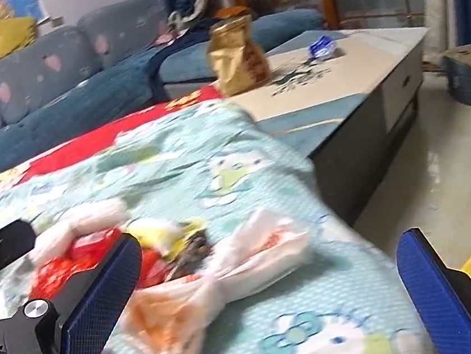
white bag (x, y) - (220, 279)
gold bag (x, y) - (237, 60)
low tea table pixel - (349, 71)
